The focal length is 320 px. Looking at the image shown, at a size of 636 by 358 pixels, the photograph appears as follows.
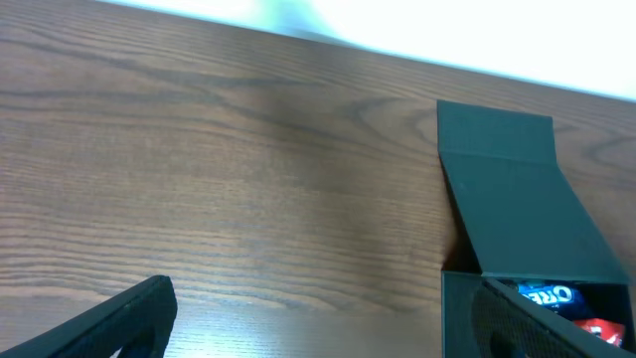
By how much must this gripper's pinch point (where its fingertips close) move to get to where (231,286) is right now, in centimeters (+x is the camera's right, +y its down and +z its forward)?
(-10.2, 9.0, 27.5)

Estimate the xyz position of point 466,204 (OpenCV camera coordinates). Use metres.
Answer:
(0.182, 0.031, 0.402)

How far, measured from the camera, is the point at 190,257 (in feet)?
1.206

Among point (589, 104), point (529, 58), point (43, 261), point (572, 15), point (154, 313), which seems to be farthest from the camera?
point (589, 104)

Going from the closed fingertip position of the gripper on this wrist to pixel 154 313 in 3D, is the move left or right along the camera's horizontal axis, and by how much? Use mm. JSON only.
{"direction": "left", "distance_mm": 43}

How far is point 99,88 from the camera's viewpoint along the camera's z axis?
0.384 m

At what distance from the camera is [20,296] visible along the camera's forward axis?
0.329 m

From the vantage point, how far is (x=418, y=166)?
0.446m

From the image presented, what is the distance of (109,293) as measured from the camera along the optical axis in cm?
34.5

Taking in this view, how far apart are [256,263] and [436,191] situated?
257 millimetres

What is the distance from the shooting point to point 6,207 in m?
0.342

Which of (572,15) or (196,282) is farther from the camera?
(572,15)

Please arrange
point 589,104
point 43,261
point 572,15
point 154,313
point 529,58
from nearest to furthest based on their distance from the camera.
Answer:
1. point 154,313
2. point 43,261
3. point 572,15
4. point 529,58
5. point 589,104

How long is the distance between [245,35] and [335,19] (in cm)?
12.5

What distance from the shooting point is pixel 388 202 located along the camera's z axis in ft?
1.401

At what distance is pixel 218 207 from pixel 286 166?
0.097 meters

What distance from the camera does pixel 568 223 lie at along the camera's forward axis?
41.6 cm

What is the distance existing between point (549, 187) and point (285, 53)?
0.415m

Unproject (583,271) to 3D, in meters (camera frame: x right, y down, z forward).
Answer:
(0.304, 0.107, 0.369)

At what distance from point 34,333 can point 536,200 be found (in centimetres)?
60.5

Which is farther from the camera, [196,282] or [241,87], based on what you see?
[241,87]

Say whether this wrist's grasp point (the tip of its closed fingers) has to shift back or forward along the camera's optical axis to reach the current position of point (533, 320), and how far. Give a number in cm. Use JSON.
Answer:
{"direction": "back", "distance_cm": 2.7}

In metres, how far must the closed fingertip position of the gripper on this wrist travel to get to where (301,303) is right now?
0.308

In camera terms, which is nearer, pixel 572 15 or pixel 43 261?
pixel 43 261

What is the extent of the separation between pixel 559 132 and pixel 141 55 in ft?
2.031

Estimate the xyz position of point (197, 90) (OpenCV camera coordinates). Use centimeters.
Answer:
(-15.6, -11.1, 40.6)

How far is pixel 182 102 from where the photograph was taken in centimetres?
40.0
